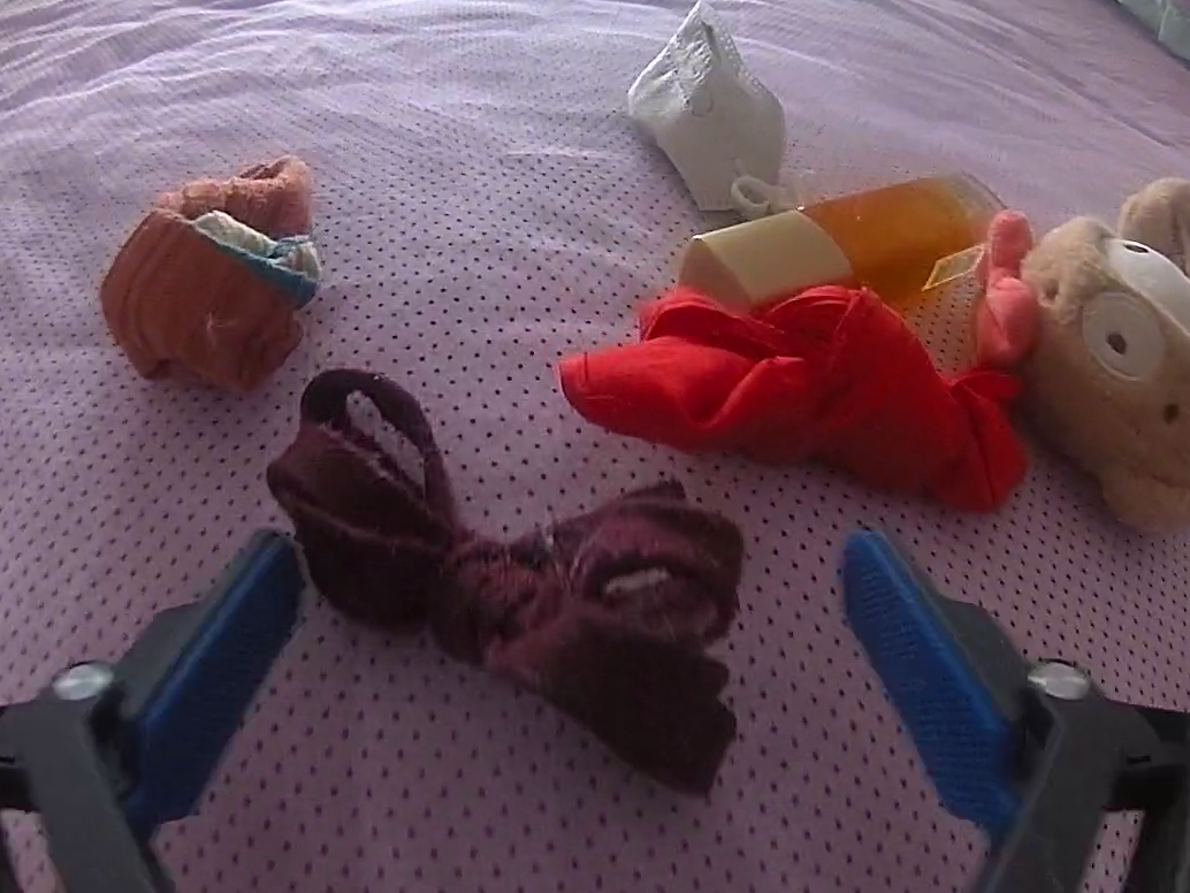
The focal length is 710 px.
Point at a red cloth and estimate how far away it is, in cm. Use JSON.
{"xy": [810, 390], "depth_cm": 13.9}
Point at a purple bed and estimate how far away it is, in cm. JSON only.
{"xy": [454, 33], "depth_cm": 31.8}
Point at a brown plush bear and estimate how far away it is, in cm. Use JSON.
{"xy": [1144, 344], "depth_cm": 13.0}
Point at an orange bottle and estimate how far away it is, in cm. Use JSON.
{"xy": [868, 246], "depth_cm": 17.9}
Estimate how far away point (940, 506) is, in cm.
15.0
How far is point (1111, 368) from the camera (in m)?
0.135
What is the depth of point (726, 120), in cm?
21.9
